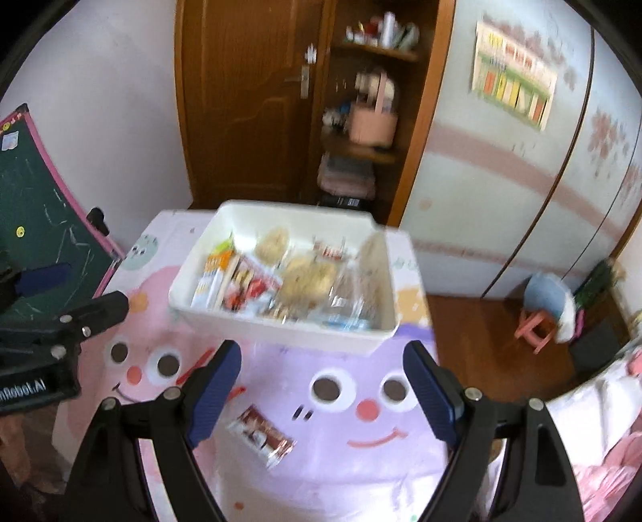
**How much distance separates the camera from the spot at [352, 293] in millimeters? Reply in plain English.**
The distance from the camera to the spot at [352, 293] is 352 mm.

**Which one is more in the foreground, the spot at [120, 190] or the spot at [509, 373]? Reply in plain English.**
Looking at the spot at [120, 190] and the spot at [509, 373], the camera sits closer to the spot at [120, 190].

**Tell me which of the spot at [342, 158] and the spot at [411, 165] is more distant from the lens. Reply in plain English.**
Checking the spot at [342, 158] against the spot at [411, 165], the farther from the camera turns out to be the spot at [342, 158].

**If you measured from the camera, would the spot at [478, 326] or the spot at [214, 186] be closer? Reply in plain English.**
The spot at [478, 326] and the spot at [214, 186] differ in depth, and the closer of them is the spot at [478, 326].

